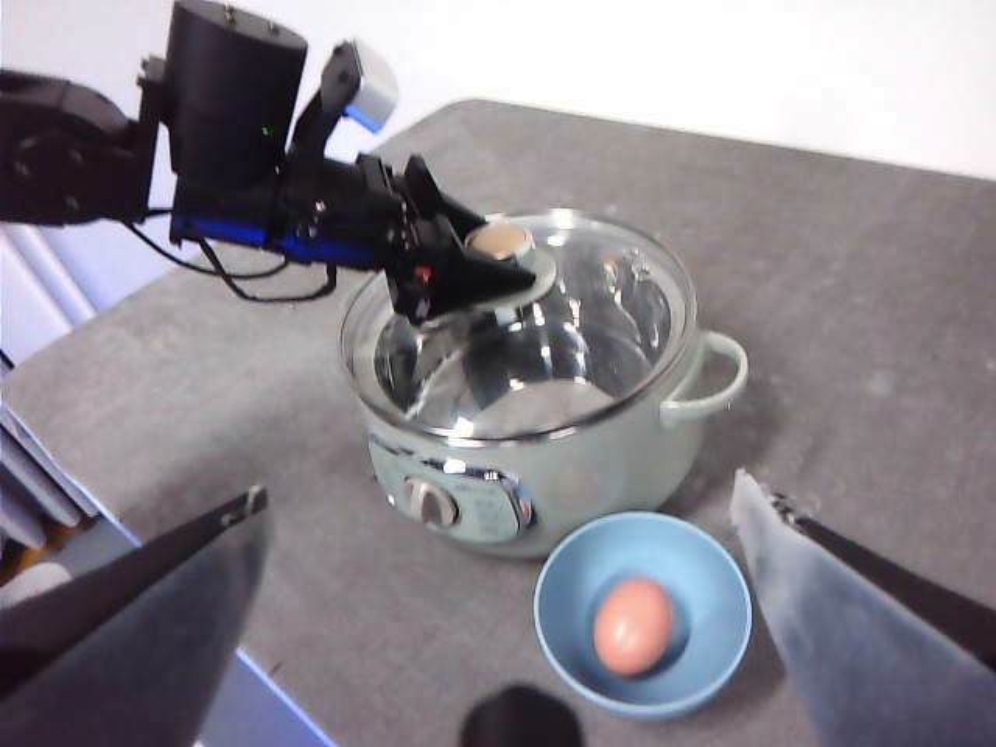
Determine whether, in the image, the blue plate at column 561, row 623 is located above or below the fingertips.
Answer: below
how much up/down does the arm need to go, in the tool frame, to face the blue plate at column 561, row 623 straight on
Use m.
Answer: 0.219m down
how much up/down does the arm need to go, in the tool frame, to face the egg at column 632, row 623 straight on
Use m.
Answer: 0.209m down
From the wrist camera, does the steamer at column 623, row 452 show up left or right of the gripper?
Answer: right
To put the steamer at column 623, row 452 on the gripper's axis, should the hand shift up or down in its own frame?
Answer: down
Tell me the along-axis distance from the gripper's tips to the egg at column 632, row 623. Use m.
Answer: about 0.208m
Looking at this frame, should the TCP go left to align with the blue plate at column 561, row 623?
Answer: no
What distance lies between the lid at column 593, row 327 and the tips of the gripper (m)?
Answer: about 0.436m
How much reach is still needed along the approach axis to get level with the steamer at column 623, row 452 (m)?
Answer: about 0.257m
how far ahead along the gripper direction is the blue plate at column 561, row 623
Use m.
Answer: about 0.220m
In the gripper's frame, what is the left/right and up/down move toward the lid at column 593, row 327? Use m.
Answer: 0.068m right / 0.098m down
